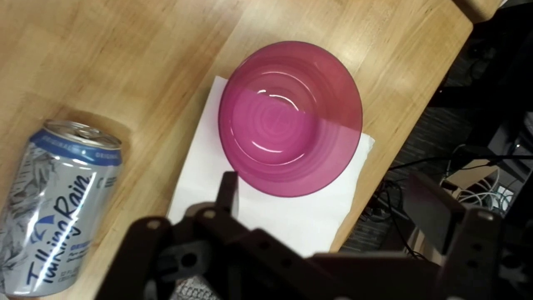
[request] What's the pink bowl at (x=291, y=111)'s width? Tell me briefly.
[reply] The real width of the pink bowl at (x=291, y=111) is roughly 126mm.
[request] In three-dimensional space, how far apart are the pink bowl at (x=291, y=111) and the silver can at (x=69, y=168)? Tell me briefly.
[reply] The pink bowl at (x=291, y=111) and the silver can at (x=69, y=168) are 174mm apart.
